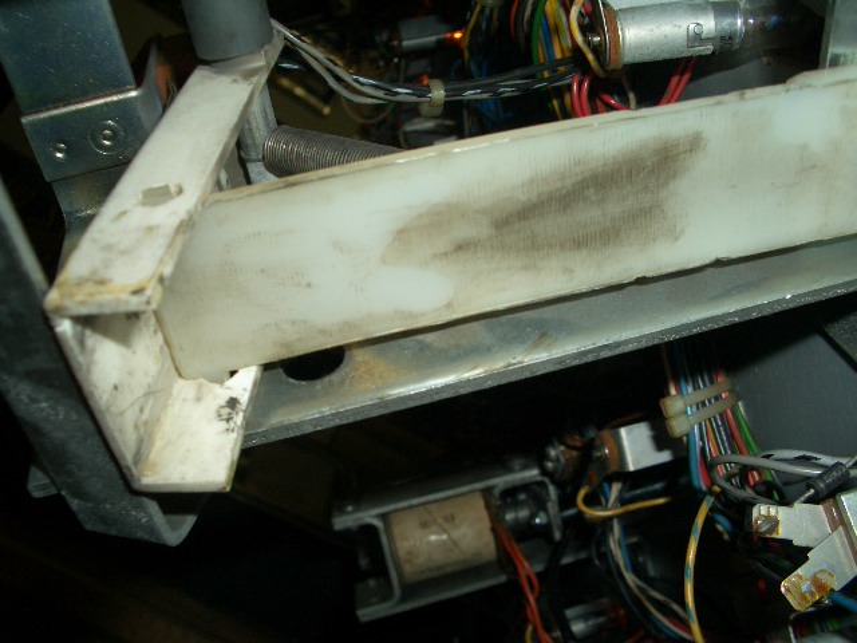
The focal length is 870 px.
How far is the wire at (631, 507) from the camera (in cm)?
26.0
